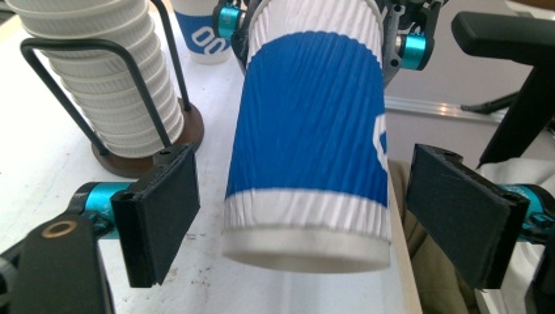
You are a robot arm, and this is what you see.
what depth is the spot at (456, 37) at about 0.362 metres
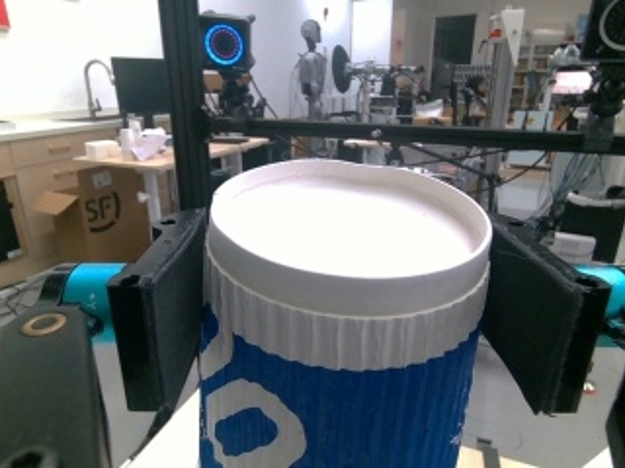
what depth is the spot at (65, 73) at about 2.935 metres
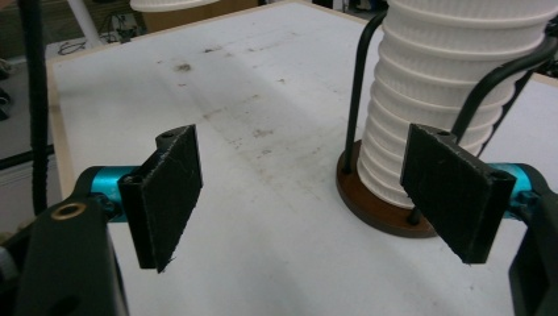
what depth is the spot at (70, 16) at about 2.150 metres
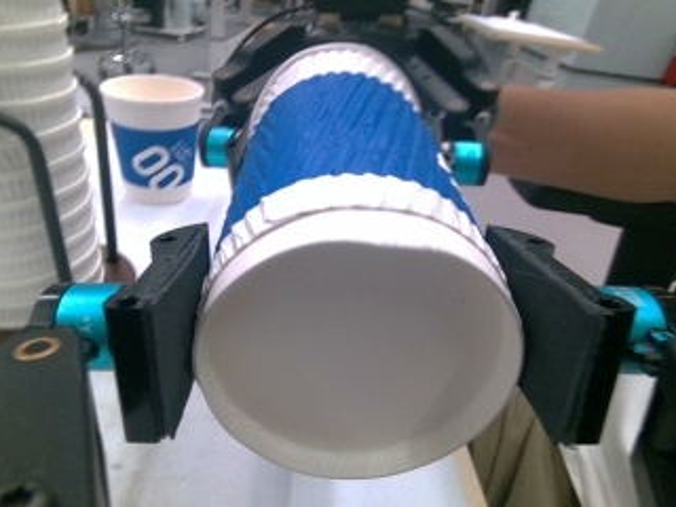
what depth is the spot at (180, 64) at about 3.431 metres
